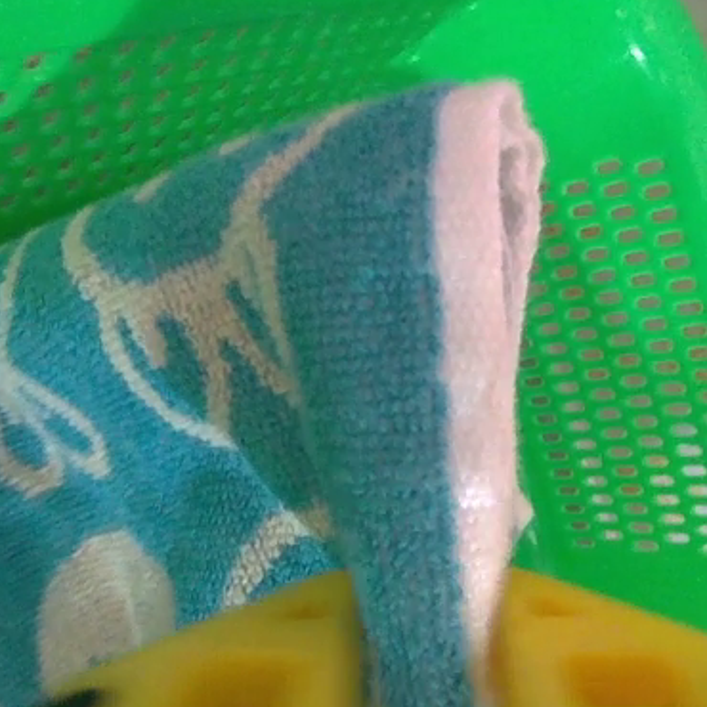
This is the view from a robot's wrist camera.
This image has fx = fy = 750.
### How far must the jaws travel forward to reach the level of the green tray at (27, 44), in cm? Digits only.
4.5

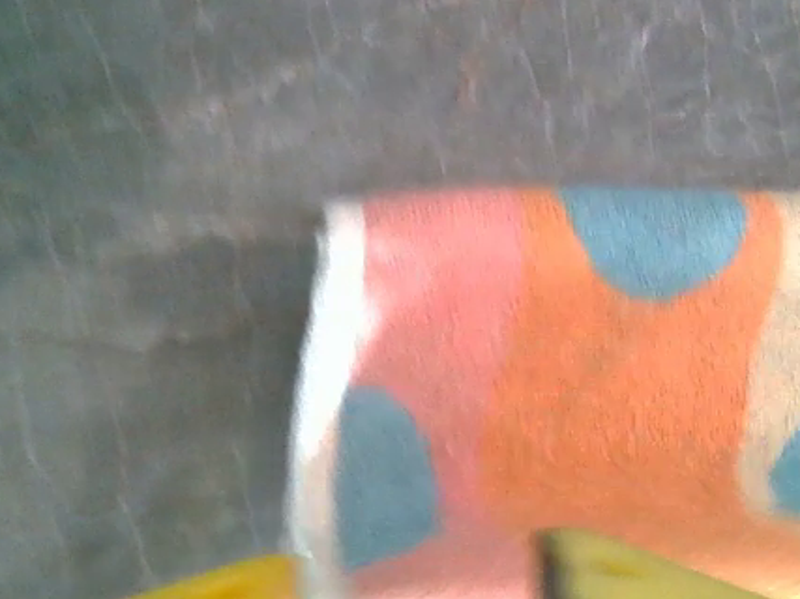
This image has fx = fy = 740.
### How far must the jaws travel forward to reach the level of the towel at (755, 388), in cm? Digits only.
6.4

